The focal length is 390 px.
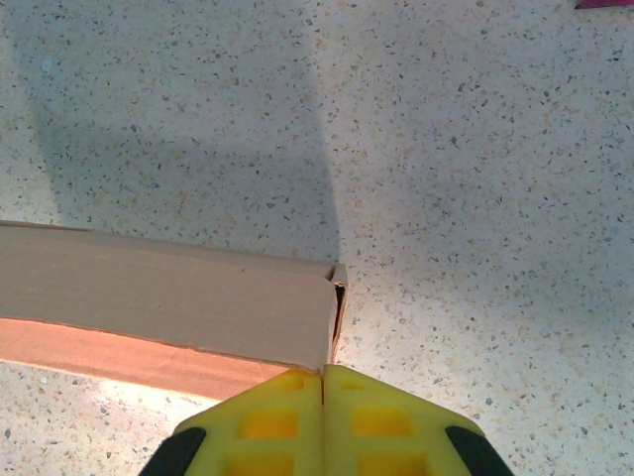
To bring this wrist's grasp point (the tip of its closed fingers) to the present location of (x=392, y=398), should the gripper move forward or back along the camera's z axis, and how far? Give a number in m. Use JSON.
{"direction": "back", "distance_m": 0.020}

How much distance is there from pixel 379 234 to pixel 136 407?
0.17 m

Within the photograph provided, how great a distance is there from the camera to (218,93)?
0.23 m

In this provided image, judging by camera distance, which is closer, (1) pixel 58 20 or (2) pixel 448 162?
(2) pixel 448 162

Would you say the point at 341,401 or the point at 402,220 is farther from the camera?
the point at 402,220

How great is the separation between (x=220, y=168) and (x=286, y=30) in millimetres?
93

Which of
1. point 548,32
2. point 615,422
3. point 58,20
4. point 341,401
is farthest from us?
point 58,20

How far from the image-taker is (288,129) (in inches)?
8.94

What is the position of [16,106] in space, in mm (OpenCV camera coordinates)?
(-189, -85, 241)

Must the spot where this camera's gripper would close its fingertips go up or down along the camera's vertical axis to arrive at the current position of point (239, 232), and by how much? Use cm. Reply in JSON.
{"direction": "up", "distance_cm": 4.0}

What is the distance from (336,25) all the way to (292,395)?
0.733ft

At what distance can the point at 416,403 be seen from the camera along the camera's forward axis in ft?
0.23

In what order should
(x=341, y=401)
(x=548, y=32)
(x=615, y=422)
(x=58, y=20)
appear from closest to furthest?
(x=341, y=401) < (x=615, y=422) < (x=548, y=32) < (x=58, y=20)

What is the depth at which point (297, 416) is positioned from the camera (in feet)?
0.23

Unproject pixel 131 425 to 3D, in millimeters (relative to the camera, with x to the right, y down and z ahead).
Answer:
(-106, 104, 218)

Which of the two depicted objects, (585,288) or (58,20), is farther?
(58,20)

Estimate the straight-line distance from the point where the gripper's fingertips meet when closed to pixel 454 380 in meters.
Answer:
0.14

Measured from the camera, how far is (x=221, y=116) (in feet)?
0.76

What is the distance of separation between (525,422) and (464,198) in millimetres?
124

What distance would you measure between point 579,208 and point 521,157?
0.04 m

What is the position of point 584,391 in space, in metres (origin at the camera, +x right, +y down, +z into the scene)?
(0.141, 0.079, 0.203)

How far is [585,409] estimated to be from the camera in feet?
0.66

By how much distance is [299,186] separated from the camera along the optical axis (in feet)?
0.73

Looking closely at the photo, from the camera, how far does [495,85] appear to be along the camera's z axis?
0.22 meters

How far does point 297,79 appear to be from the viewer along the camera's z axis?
0.753ft

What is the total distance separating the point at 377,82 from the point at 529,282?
0.14 metres

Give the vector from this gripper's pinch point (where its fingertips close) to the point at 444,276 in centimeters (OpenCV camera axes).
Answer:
(6.8, -1.6, 12.1)
